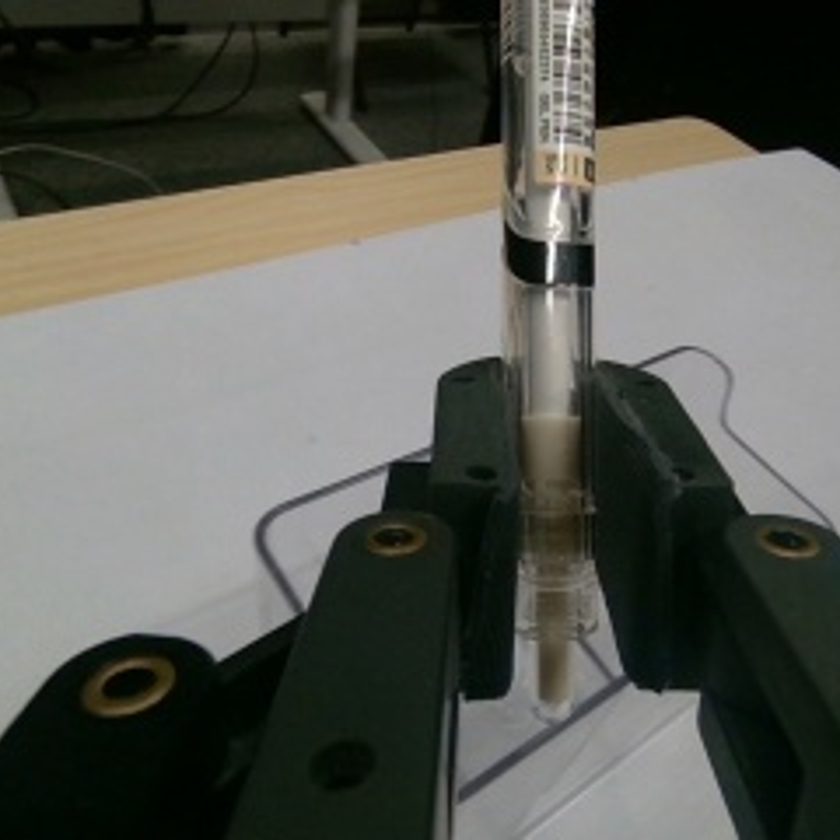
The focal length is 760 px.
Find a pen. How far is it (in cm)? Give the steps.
Pixel: (547, 64)
Endpoints: (505, 360), (589, 360)
Span in the image = 589 - 505 = 84 px
Physical span ≈ 1.2 cm
Depth = focal length · physical span / span in the image = 760 · 1.2 / 84 = 10.9 cm
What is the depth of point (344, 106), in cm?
165.7
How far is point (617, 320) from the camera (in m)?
0.378
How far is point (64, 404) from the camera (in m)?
0.274
